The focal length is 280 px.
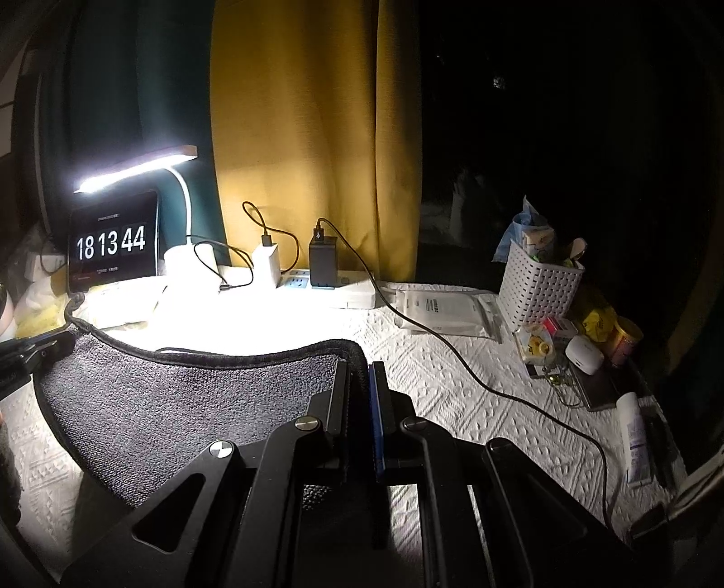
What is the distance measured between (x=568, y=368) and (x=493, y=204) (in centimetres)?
27.2

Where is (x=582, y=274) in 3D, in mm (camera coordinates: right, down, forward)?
(318, -29, 303)

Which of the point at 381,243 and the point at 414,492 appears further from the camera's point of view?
the point at 381,243

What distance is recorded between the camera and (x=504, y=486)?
0.150 ft

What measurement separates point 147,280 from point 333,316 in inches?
12.99

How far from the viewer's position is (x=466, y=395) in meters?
0.277

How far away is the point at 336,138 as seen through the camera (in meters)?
0.334

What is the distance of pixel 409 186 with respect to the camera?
1.209 feet

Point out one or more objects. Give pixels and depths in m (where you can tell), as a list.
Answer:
- black cable [475, 376]
- white basket [539, 290]: 0.327 m

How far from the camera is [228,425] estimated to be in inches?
4.84

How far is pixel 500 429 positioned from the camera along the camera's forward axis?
234 mm

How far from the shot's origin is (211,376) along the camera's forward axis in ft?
0.454

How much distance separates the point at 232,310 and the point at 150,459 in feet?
0.989

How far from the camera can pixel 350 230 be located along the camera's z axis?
1.370 ft

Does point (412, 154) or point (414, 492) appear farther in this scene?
point (412, 154)

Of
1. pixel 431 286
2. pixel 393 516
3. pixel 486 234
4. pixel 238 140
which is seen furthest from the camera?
pixel 431 286

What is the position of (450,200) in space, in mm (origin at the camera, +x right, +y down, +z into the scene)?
(141, -146, 396)

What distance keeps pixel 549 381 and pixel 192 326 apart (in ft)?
1.583
